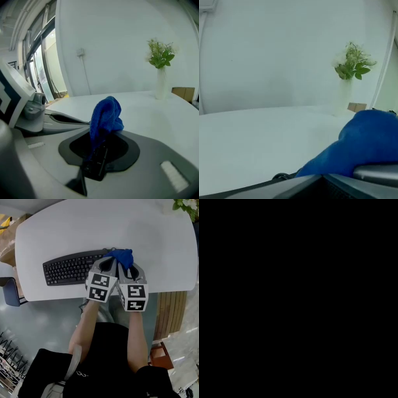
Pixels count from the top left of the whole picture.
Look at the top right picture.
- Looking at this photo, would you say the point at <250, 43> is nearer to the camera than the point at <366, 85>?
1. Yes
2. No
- 1
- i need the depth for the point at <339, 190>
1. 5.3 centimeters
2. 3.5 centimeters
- 1
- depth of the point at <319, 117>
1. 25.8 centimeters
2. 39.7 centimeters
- 2
